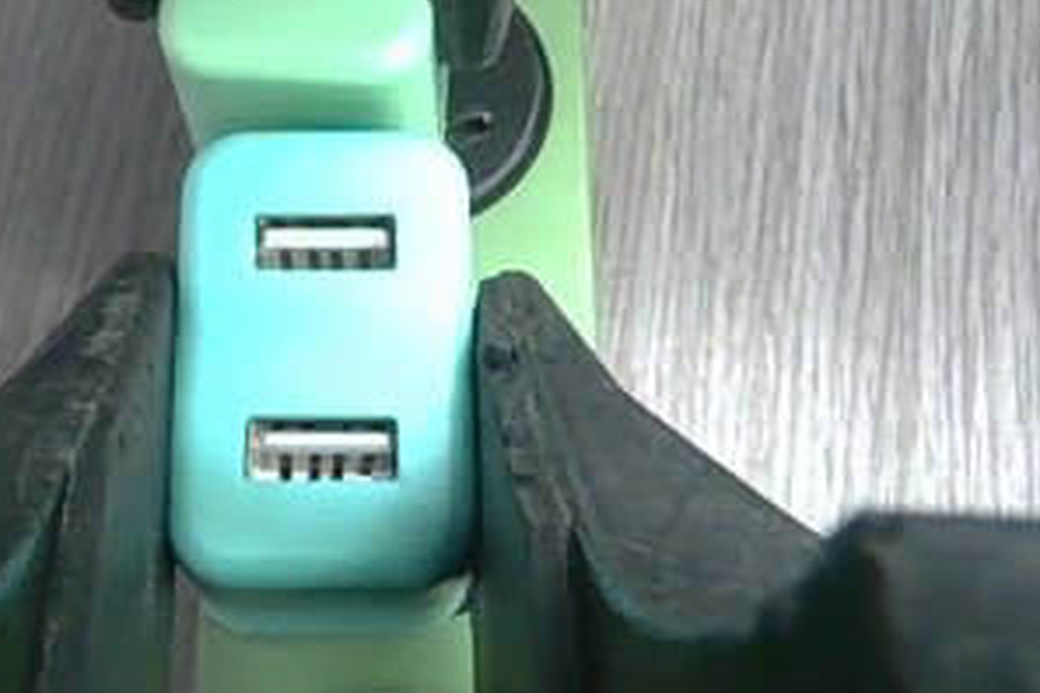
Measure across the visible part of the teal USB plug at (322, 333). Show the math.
Actual size ≈ 4.2 cm
Edges: (318, 632), (325, 135)
Apparent size = √((325 - 318)² + (632 - 135)²) = 497 px
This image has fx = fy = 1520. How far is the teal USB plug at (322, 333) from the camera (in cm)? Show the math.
Distance from the camera = focal length × actual size / apparent size = 1520 × 4.2 / 497 = 12.8 cm
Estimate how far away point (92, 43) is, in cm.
23.4
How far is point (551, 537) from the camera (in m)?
0.082
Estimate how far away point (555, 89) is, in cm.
18.3
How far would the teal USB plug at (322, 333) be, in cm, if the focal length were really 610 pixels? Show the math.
Distance from the camera = focal length × actual size / apparent size = 610 × 4.2 / 497 = 5.2 cm
